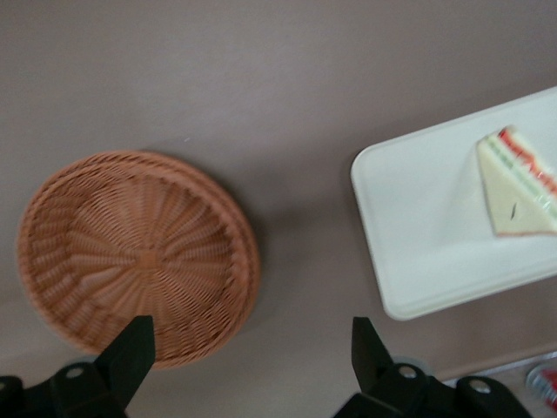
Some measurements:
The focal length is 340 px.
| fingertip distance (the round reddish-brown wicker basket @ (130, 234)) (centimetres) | 34 |
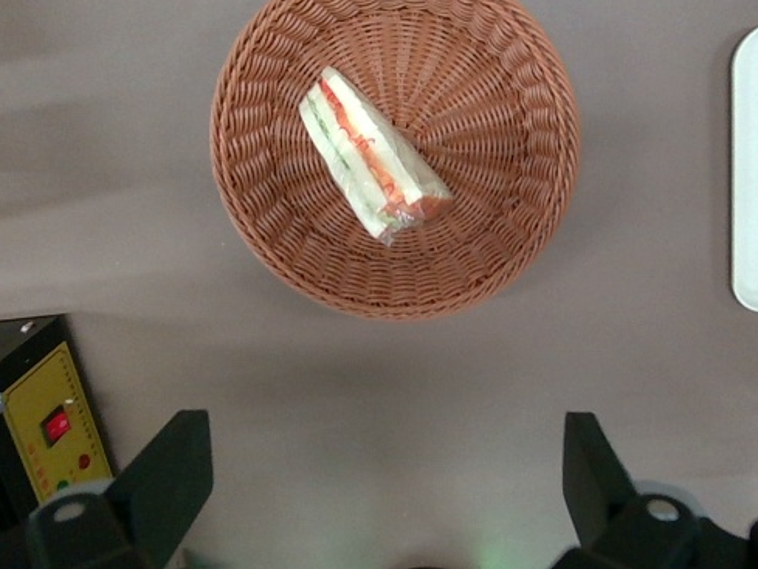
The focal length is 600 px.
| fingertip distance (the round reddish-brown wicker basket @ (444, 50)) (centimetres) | 38 |
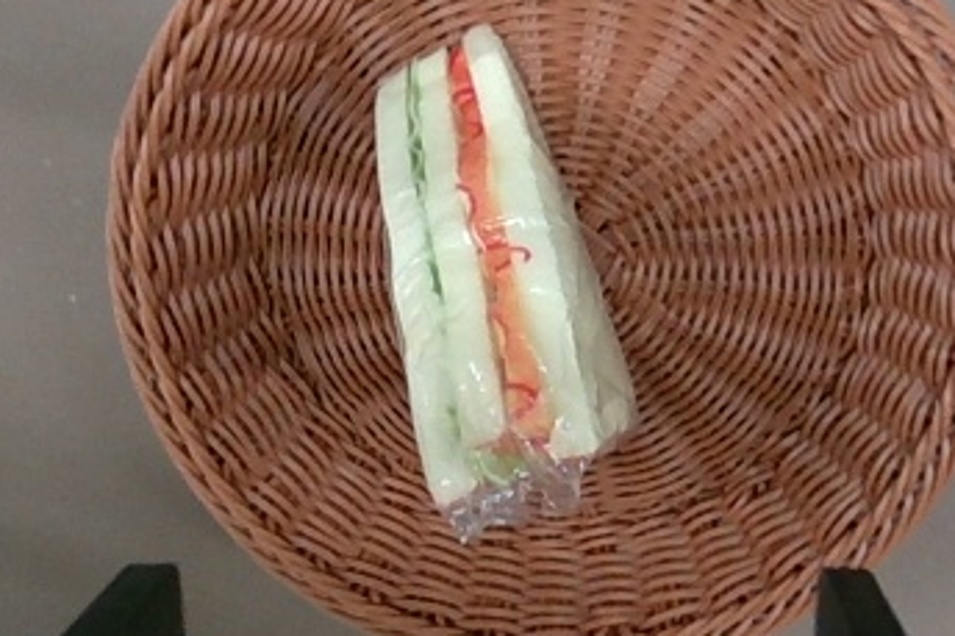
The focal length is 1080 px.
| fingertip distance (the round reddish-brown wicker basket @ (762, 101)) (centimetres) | 24 |
